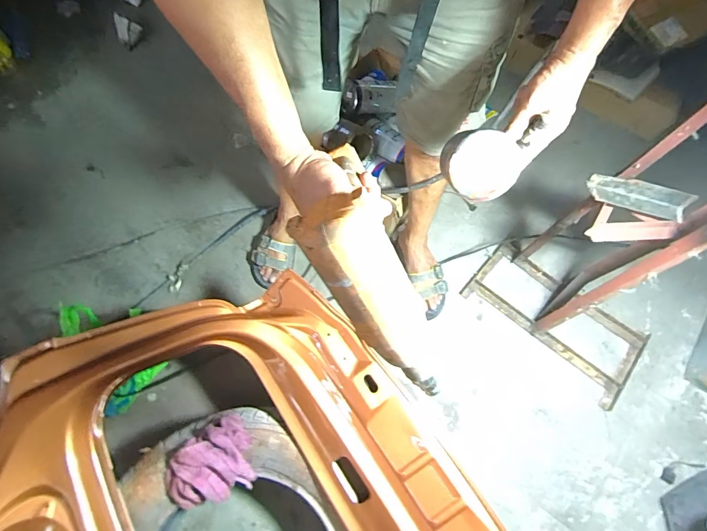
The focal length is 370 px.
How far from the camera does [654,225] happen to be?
0.688 m

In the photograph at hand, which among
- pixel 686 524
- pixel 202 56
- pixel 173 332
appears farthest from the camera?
pixel 686 524

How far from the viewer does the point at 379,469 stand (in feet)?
2.236

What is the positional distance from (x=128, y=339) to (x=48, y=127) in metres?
0.983

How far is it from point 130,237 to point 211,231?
23.6 cm

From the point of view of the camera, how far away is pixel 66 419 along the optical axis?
645mm

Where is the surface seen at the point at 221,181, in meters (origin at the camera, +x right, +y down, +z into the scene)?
(-0.422, -0.267, 1.194)

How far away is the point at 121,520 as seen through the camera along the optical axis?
2.182 feet

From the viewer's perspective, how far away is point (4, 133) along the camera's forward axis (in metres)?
1.200

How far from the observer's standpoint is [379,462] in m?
0.682

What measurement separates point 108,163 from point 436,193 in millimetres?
1036

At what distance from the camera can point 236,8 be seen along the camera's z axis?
0.317 m

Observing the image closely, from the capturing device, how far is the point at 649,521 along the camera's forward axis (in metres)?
0.875

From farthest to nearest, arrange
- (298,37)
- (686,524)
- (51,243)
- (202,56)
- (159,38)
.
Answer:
(159,38) → (51,243) → (686,524) → (298,37) → (202,56)

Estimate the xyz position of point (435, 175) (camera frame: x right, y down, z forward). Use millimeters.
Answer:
(175, -192, 797)

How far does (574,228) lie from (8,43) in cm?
193.3

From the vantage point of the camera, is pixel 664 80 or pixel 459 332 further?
pixel 664 80

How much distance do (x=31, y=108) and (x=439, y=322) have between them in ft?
4.910

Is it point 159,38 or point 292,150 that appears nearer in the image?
point 292,150

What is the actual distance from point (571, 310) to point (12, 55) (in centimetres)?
195.6

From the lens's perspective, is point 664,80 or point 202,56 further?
point 664,80

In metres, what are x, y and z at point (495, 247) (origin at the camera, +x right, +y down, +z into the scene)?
(0.421, -0.054, 1.105)

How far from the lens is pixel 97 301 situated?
1011 millimetres
